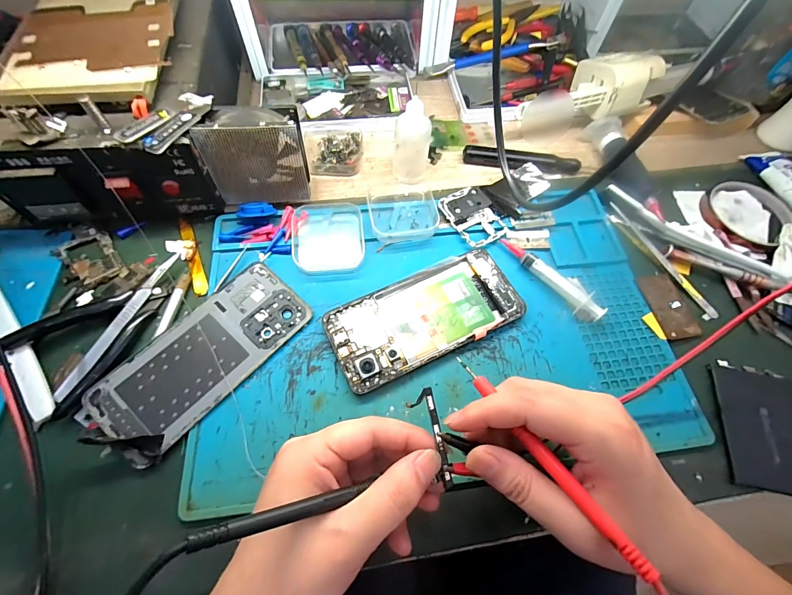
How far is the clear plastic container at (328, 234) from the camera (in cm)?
32.4
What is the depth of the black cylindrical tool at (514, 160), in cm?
38.5
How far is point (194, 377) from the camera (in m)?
0.264
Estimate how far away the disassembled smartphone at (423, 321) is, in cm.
29.1
